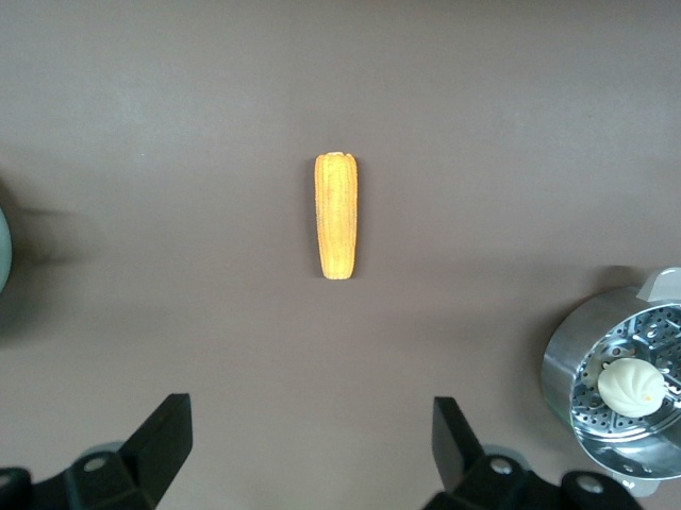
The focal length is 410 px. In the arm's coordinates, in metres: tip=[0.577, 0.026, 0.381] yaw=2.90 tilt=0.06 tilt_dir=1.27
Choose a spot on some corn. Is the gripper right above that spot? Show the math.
Corn: pixel (334, 167)
Going straight down, the gripper lands at: (332, 257)
Gap right in the picture ≈ 0.005 m
Gap up in the picture ≈ 0.107 m
Picture right, in the arm's axes = (cos(yaw), sin(yaw)) = (cos(2.90), sin(2.90)) = (-0.971, 0.239)
Picture up, in the arm's axes = (-sin(yaw), cos(yaw)) = (-0.239, -0.971)
Move = gap right × picture right + gap up × picture up = 0.005 × (-0.971, 0.239) + 0.107 × (-0.239, -0.971) = (-0.030, -0.103) m
Target = tip + move = (0.577, 0.026) + (-0.030, -0.103) = (0.547, -0.077) m
Distance to move = √((-0.030)² + (-0.103)²) = 0.107 m
Lined up (within 0.02 m)? 0.107 ≥ 0.02, so no
